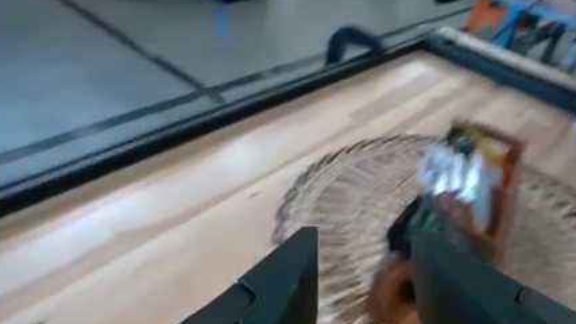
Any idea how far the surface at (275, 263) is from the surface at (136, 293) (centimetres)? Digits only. 28.0
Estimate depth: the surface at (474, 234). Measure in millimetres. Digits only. 327
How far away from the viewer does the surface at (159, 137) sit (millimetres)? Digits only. 473
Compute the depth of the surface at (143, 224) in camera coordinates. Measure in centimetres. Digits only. 38.7
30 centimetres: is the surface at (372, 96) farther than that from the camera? yes
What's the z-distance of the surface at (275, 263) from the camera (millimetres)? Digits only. 82
